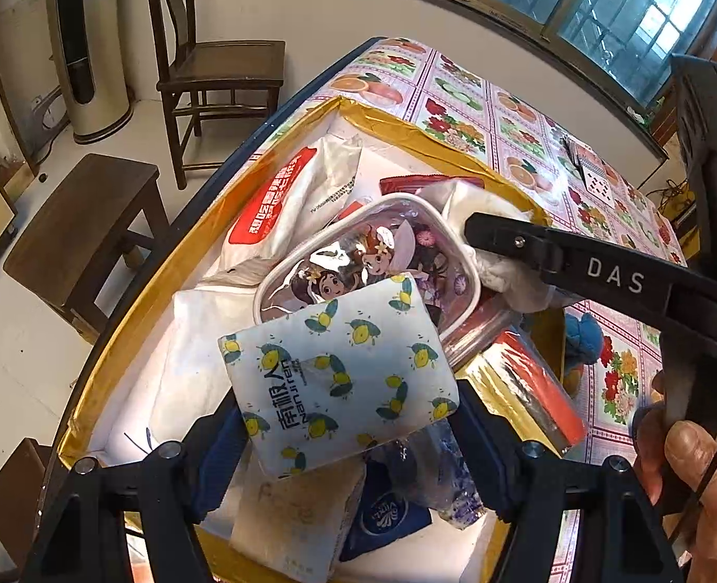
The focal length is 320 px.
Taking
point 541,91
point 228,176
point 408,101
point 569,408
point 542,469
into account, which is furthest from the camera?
point 541,91

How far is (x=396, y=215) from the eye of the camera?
14.6 cm

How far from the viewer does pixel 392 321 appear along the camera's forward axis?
106mm

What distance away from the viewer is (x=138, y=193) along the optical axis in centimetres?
52.3

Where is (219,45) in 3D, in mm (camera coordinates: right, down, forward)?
(-529, -962, 894)

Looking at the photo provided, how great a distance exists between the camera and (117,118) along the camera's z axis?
116.5 centimetres

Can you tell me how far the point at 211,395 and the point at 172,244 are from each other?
0.12m

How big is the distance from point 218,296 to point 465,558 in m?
0.21

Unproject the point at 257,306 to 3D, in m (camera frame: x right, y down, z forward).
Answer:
(-0.043, 0.006, 0.133)

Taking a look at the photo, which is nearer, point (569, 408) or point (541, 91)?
point (569, 408)

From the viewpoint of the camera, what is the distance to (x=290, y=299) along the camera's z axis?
0.14m

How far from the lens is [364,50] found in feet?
1.41

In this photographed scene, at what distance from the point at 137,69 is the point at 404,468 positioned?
208.5cm

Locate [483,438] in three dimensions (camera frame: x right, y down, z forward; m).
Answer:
(0.036, 0.042, 0.080)

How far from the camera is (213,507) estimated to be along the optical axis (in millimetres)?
64

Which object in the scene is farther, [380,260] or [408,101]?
[408,101]

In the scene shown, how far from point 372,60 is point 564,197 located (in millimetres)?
334

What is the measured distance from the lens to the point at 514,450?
0.07 meters

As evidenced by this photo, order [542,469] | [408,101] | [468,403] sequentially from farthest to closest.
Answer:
[408,101]
[468,403]
[542,469]

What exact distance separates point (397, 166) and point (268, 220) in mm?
160

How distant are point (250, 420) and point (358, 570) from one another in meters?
0.12

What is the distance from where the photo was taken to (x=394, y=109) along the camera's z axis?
0.32 meters

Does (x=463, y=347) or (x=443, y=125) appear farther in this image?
(x=443, y=125)
